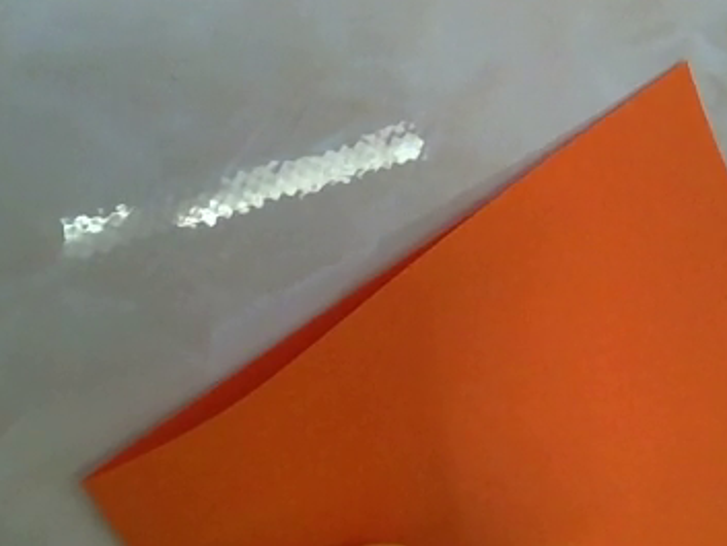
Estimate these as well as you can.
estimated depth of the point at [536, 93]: 10 centimetres
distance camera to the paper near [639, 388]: 11 centimetres
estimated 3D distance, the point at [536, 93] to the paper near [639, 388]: 4 centimetres
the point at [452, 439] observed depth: 10 centimetres
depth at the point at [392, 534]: 9 centimetres
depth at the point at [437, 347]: 10 centimetres
